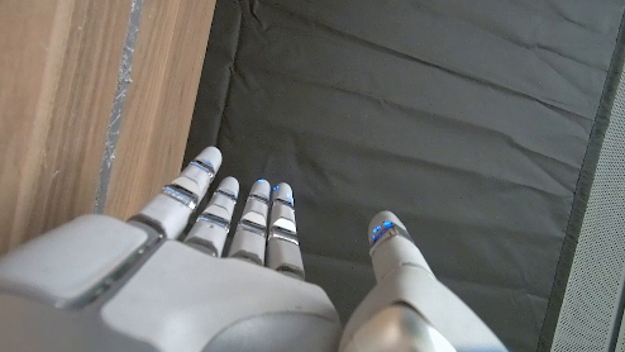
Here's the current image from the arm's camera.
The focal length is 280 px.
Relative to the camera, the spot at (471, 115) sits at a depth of 23.1 in.
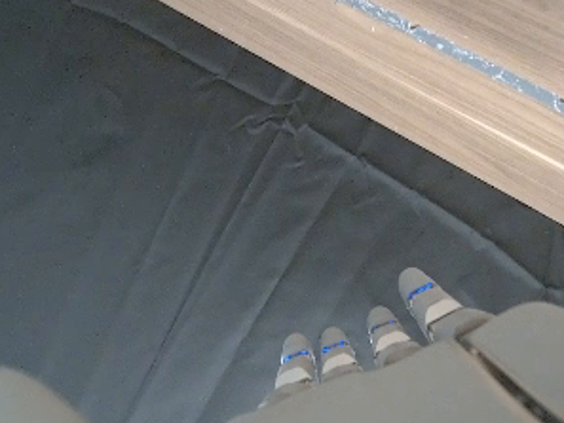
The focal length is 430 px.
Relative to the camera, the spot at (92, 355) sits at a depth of 25.8 in.
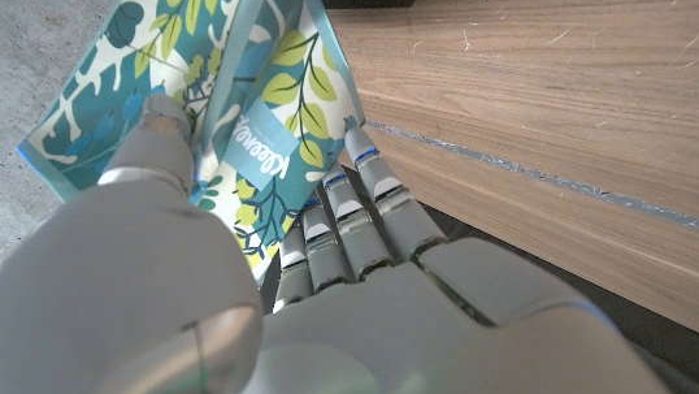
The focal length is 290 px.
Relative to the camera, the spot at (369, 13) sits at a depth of 13.7 in.
